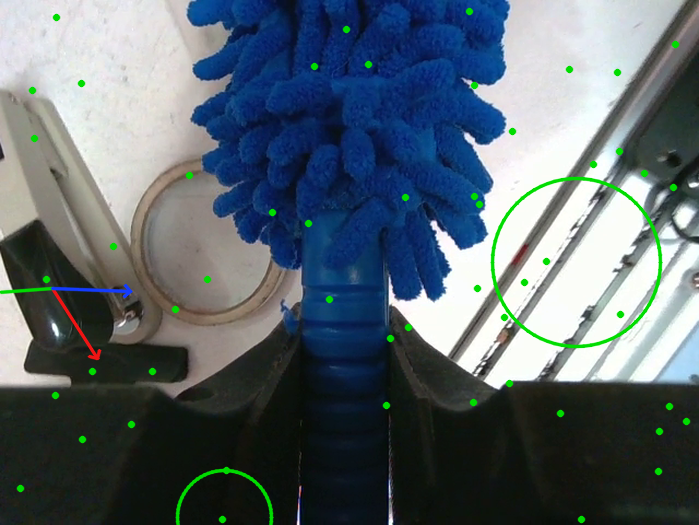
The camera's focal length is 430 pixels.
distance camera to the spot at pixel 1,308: 267mm
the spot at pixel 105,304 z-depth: 216mm
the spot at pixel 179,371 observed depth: 248mm
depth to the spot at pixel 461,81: 109mm
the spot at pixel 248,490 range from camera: 62mm
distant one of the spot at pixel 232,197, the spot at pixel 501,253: the spot at pixel 501,253
